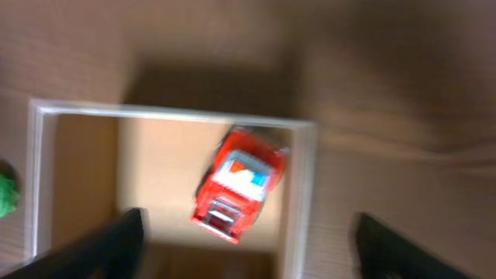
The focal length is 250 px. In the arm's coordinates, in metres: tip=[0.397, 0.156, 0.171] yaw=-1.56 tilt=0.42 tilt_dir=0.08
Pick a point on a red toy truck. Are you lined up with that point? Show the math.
Red toy truck: at (242, 177)
Where the gripper would land: (250, 180)
Gap right in the image ≈ -0.007 m
Gap up in the image ≈ 0.003 m
Image right, in the arm's axes = (cos(yaw), sin(yaw)) = (cos(-1.56), sin(-1.56)) = (0.011, -1.000)
Image up, in the arm's axes = (-sin(yaw), cos(yaw)) = (1.000, 0.011)
Move = gap right × image right + gap up × image up = -0.007 × (0.011, -1.000) + 0.003 × (1.000, 0.011) = (0.003, 0.007) m
Goal = tip + move = (0.397, 0.156) + (0.003, 0.007) = (0.400, 0.163) m
Length of the move = √(0.003² + 0.007²) = 0.008 m
Lined up (within 0.02 m)? 0.008 < 0.02, so yes
